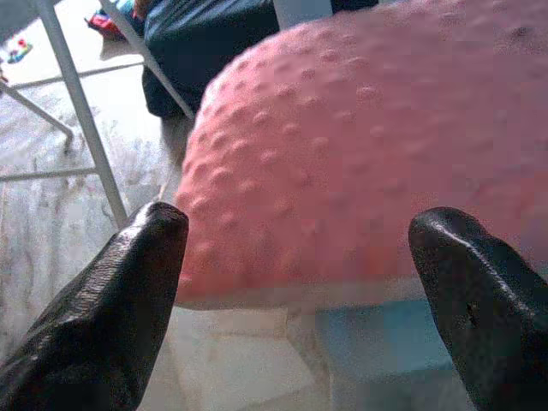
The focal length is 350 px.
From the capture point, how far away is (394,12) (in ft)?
0.676

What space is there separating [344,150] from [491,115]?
0.064 meters

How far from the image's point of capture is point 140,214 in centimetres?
8.8

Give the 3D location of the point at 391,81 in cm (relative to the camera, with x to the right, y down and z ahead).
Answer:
(5.4, -6.0, 16.5)

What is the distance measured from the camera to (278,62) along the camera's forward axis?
0.630 ft

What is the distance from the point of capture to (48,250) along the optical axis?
743 mm

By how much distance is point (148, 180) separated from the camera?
76.5 centimetres

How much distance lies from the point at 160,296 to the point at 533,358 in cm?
7.2

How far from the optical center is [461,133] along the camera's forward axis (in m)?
0.146

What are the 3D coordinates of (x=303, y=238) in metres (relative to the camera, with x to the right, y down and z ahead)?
(0.011, 0.014, 0.145)

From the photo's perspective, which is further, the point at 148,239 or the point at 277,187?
the point at 277,187

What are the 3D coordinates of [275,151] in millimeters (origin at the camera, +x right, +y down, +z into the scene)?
(-1, -25, 160)

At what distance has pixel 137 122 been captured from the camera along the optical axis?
0.886 metres

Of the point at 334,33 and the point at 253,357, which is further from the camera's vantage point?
the point at 253,357

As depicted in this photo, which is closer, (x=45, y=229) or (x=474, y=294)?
(x=474, y=294)

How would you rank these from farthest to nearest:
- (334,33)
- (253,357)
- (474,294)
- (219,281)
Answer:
(253,357)
(334,33)
(219,281)
(474,294)

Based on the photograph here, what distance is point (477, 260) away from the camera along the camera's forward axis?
0.218 feet

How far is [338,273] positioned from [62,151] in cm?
96.6

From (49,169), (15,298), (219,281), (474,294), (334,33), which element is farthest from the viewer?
(49,169)

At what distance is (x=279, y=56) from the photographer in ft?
0.642

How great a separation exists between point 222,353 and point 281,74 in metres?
0.430

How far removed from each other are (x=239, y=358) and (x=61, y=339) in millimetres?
478

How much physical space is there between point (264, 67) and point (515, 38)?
128 millimetres
